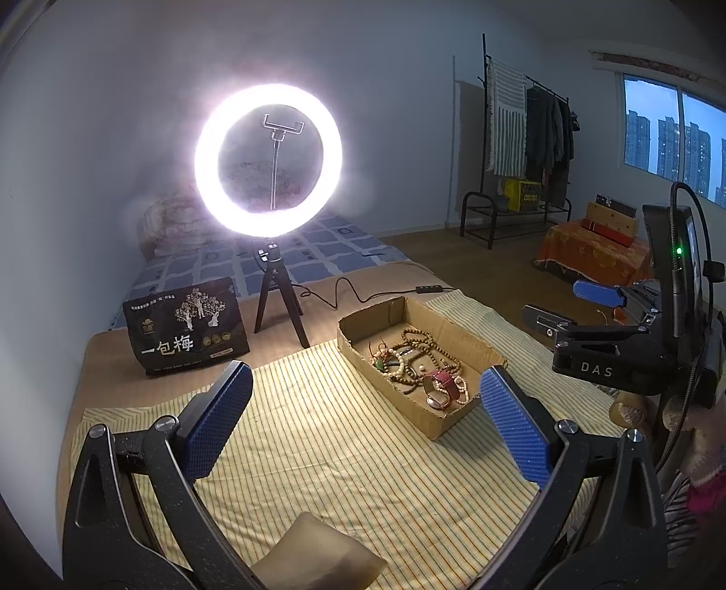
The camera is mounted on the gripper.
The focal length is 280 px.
In this photo, does point column 441, row 317 lie less than 0.2 m from the point the shot was taken from?
Answer:
No
Need depth of point column 532, row 180 from the camera. Tell me briefly.
Answer:
Estimated at 2.1 m.
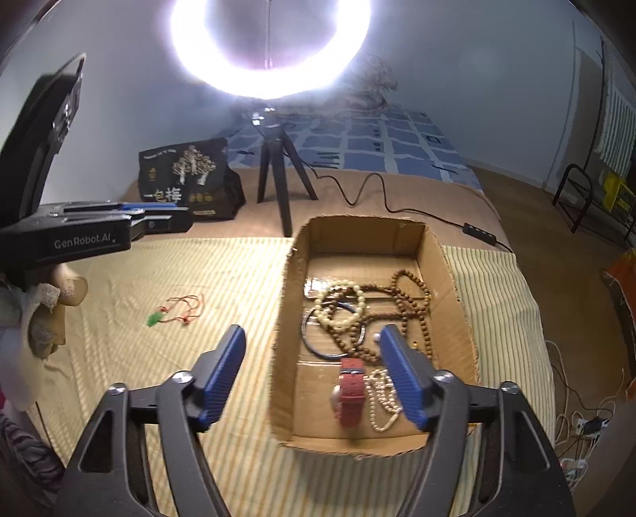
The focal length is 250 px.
In this photo, does point column 305, row 64 lie less than 0.1 m from the point the shot was taken from?
Answer:
No
Need depth of point column 392, row 420 from the camera. Tell me briefly.
Answer:
Estimated at 0.2 m.
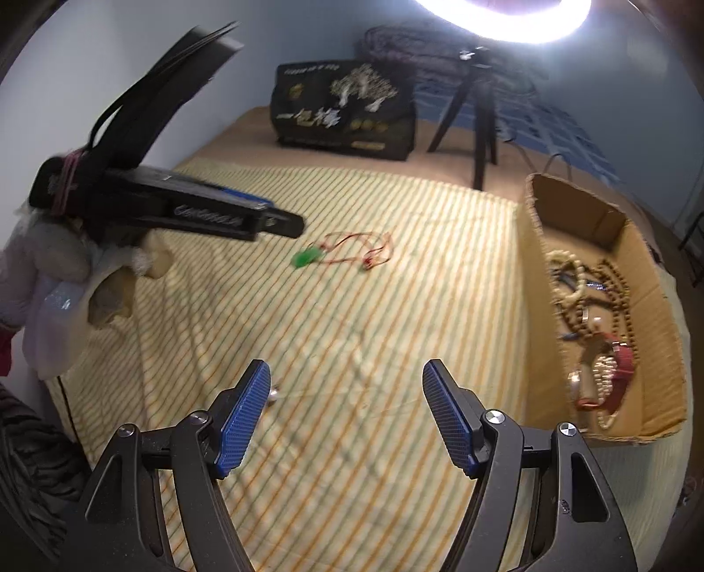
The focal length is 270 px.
In this photo, does point column 239, row 449 lie less than 0.032 m from the point the shot was taken from?
Answer:
No
Need depth of point column 225, row 114 from the camera. Tell me briefly.
Answer:
Estimated at 0.5 m.
